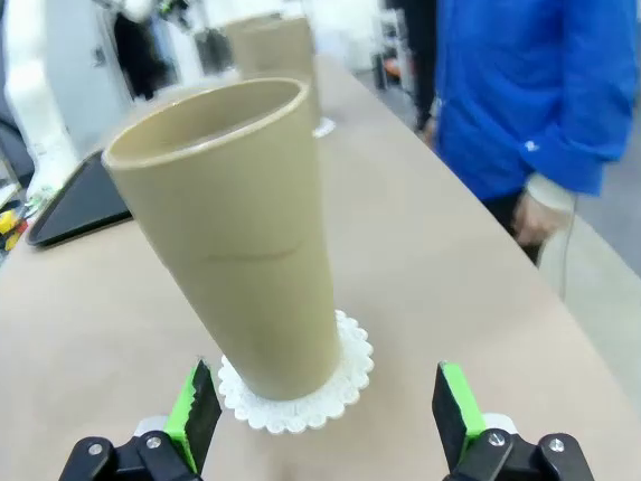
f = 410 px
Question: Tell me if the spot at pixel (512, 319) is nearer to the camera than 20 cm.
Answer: no

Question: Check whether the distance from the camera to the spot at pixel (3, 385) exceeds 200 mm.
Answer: yes

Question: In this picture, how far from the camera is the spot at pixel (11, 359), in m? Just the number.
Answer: 0.298

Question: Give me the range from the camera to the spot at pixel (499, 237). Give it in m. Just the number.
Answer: 0.307

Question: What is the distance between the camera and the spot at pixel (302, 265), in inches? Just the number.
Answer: 6.8

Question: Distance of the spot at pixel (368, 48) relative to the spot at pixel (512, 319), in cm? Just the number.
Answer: 469.0

